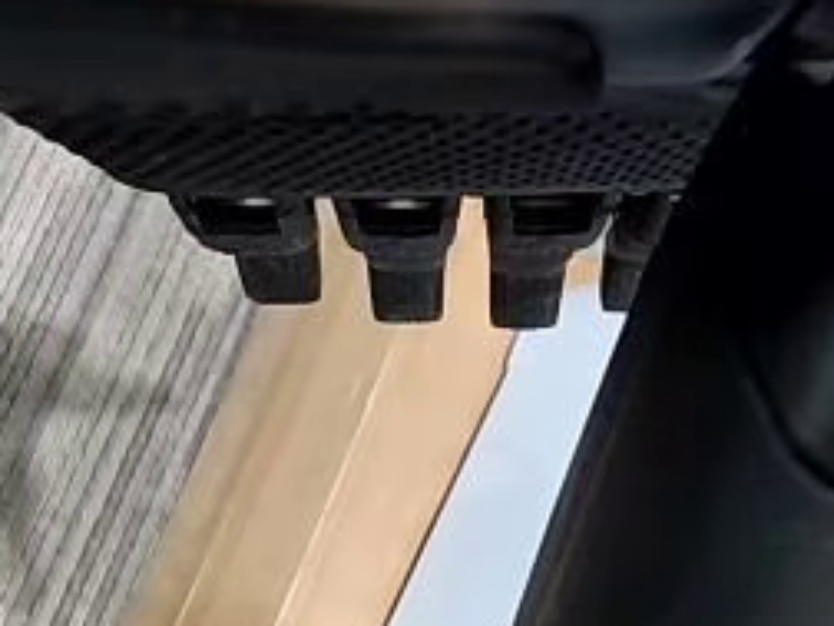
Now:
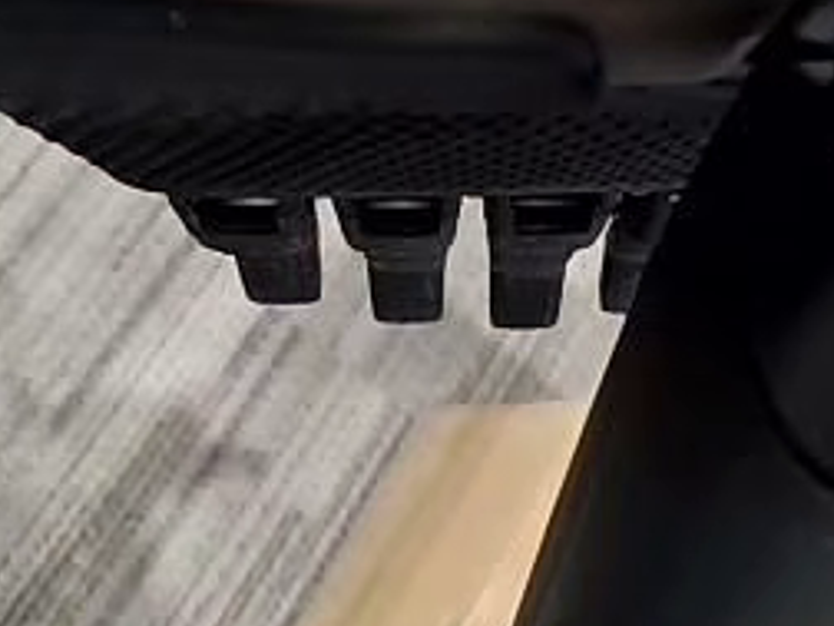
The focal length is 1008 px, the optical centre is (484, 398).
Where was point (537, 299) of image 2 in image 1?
on the gripper
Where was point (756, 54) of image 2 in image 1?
on the gripper
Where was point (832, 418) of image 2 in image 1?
on the gripper
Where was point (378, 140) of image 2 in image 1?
on the gripper
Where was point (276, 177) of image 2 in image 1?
on the gripper
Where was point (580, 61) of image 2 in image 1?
on the gripper
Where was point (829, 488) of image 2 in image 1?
on the gripper
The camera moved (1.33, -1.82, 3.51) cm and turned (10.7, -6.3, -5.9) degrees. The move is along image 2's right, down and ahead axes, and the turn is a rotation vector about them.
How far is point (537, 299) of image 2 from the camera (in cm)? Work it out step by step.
Same point in image 1: it moves with the camera, so can't triangulate
Depth ≈ 18.1 cm
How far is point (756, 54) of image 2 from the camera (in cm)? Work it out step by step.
Same point in image 1: it moves with the camera, so can't triangulate
Depth ≈ 6.3 cm
